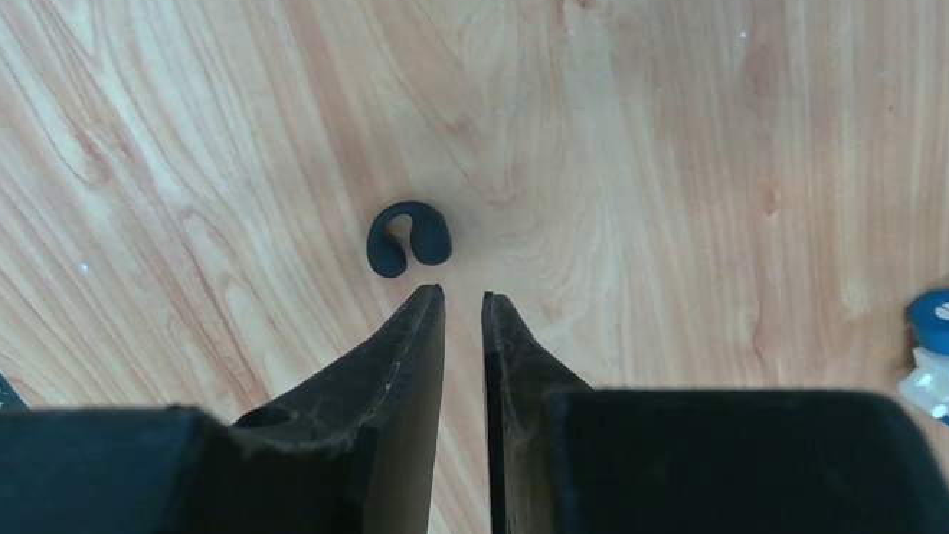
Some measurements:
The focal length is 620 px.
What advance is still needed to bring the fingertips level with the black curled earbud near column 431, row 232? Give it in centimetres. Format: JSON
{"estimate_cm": 4.0}
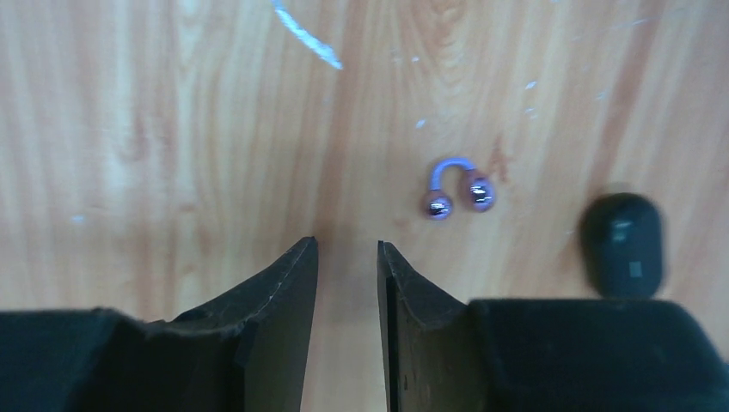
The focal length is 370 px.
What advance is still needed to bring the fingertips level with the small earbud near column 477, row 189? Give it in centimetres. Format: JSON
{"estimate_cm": 3.1}
